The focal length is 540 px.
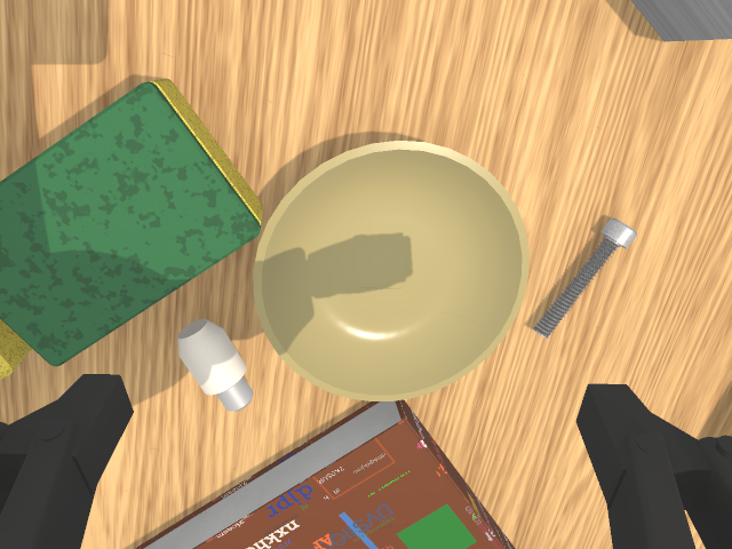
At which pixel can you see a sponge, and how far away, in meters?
[117, 221], 0.166 meters

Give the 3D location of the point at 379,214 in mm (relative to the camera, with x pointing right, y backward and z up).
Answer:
(5, -209, 23)

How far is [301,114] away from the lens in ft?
0.639

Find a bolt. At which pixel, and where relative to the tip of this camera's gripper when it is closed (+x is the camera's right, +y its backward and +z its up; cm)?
[612,239], offset (10.5, -10.0, 4.3)

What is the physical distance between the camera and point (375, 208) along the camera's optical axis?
0.208 meters

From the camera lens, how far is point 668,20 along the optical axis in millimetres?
190

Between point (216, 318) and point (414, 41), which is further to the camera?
point (216, 318)

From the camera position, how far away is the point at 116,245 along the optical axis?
16.9 cm

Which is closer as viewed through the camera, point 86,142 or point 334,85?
point 86,142

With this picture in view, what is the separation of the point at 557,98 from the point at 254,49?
0.375 feet

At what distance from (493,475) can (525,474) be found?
1.7cm

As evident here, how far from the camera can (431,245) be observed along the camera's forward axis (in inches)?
8.54

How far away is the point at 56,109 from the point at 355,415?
169 millimetres

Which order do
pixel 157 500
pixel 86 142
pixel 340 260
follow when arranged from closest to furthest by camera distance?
1. pixel 86 142
2. pixel 340 260
3. pixel 157 500

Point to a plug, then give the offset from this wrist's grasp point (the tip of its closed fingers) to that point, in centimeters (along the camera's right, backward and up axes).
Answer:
(215,364), offset (-5.4, -8.3, -0.6)

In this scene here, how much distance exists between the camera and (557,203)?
223 mm

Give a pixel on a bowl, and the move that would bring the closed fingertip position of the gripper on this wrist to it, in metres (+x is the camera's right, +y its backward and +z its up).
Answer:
(391, 271), offset (0.014, -0.096, 0.030)

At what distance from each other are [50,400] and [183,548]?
87 mm

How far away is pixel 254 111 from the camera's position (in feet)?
0.630

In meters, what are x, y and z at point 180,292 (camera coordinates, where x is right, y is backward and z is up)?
(-0.073, -0.213, -0.007)

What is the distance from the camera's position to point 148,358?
0.725 ft
